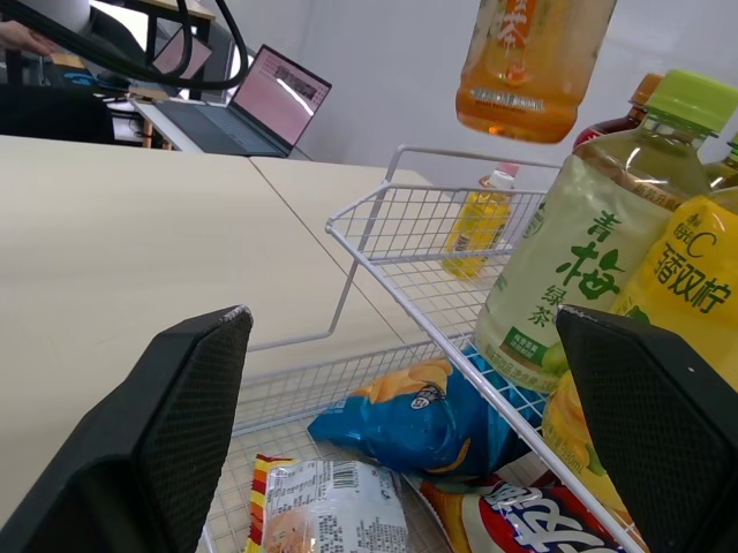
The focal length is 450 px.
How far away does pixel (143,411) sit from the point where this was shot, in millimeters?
The depth is 61 millimeters.
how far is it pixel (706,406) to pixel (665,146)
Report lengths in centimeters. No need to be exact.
The distance is about 16 centimeters.
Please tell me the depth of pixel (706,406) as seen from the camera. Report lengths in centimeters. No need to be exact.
About 6 centimeters from the camera.
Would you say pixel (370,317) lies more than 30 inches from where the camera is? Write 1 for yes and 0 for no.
0
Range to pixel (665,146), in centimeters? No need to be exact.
Maybe 18 centimeters.
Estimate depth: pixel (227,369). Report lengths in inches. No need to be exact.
Roughly 3 inches from the viewpoint.
